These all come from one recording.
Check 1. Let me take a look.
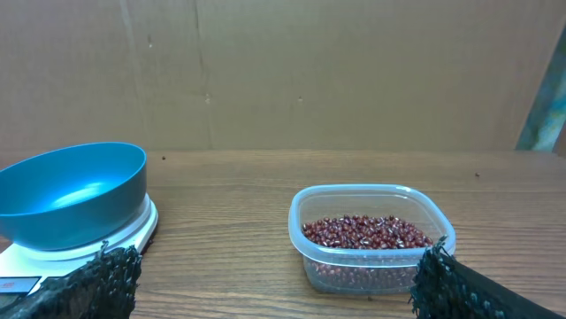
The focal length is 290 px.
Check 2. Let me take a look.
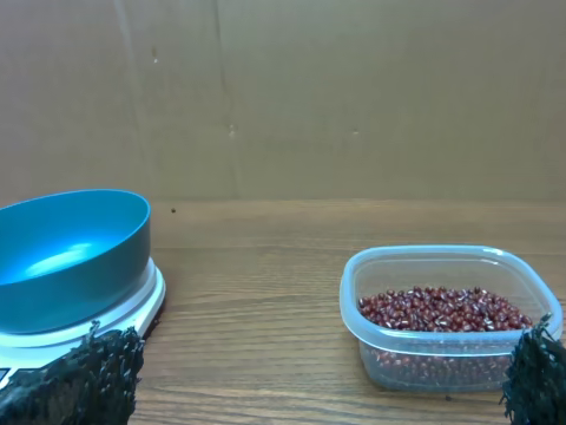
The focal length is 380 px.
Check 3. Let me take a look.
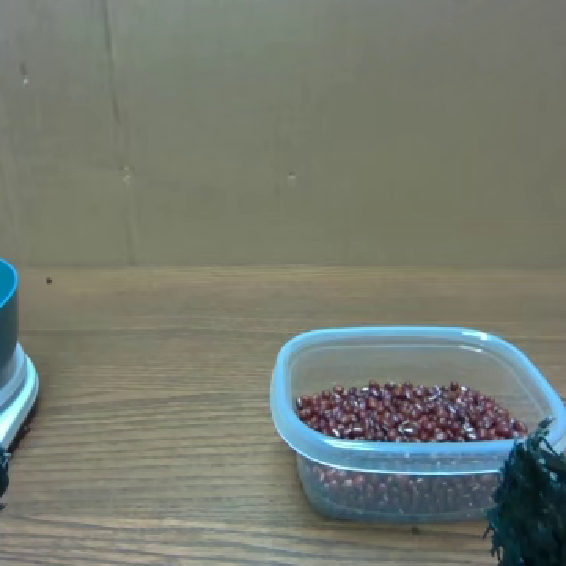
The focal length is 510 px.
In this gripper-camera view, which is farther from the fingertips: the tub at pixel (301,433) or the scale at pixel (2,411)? The scale.
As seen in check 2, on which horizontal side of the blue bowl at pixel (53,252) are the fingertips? Right.
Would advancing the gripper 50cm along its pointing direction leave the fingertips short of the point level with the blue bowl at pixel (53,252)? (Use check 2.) Nope.
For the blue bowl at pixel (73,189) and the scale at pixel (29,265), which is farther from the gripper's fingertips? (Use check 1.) The blue bowl.
